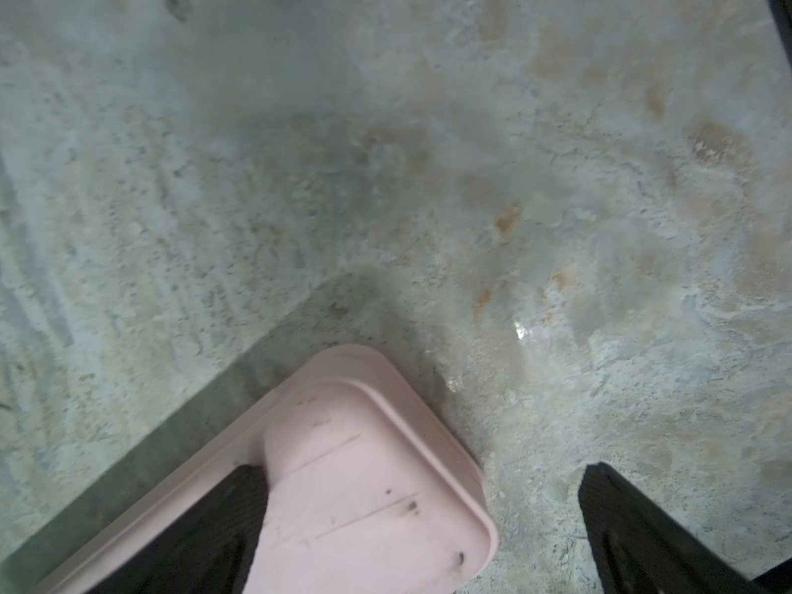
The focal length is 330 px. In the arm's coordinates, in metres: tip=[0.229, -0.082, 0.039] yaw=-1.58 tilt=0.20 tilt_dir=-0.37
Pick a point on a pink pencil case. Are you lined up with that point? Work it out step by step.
Pink pencil case: at (377, 520)
Spot straight below the gripper: (412, 471)
Gap right in the picture ≈ -0.011 m
Gap up in the picture ≈ -0.016 m
Picture right, in the arm's axes = (cos(yaw), sin(yaw)) = (cos(-1.58), sin(-1.58)) = (-0.009, -1.000)
Picture up, in the arm's axes = (-sin(yaw), cos(yaw)) = (1.000, -0.009)
Move = gap right × picture right + gap up × picture up = -0.011 × (-0.009, -1.000) + (-0.016) × (1.000, -0.009) = (-0.016, 0.011) m
Target = tip + move = (0.229, -0.082) + (-0.016, 0.011) = (0.213, -0.071) m
Distance to move = √((-0.016)² + 0.011²) = 0.019 m
Lined up (within 0.02 m)? 0.019 < 0.02, so yes
